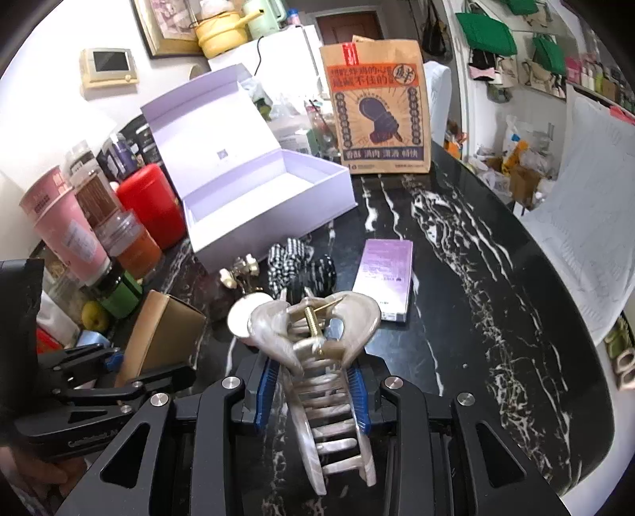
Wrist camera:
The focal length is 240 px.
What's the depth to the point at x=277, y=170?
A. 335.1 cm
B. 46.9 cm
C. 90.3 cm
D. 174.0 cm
B
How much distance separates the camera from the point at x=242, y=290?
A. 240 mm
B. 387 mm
A
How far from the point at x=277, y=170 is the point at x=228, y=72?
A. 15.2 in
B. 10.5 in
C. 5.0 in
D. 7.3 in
B
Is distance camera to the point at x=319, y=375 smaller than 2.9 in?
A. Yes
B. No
B
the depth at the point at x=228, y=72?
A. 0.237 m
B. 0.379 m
B
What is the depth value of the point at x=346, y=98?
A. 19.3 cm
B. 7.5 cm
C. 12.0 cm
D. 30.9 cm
D
